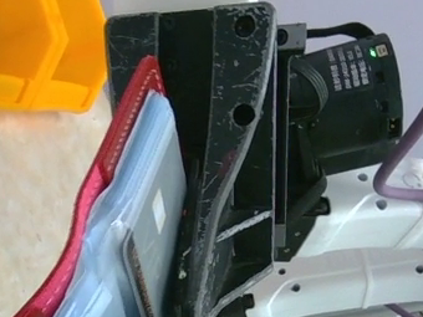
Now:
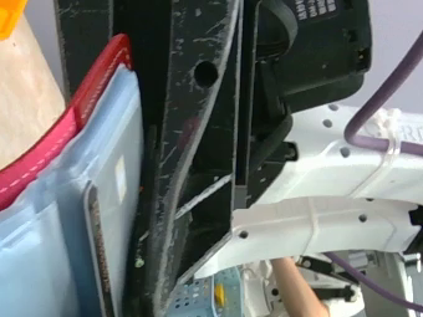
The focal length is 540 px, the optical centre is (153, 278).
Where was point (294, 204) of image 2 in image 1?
[343, 257]
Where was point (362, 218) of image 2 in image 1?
[419, 269]
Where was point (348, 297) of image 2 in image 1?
out of view
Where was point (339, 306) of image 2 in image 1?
out of view
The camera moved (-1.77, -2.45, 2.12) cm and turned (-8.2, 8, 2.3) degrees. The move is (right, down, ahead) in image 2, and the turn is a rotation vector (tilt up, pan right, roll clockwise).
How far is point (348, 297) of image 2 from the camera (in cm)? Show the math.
Match in image 1: out of view, so can't triangulate
Estimated depth: about 144.8 cm
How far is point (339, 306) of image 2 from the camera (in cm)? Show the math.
Match in image 1: out of view, so can't triangulate
Estimated depth: about 146.0 cm
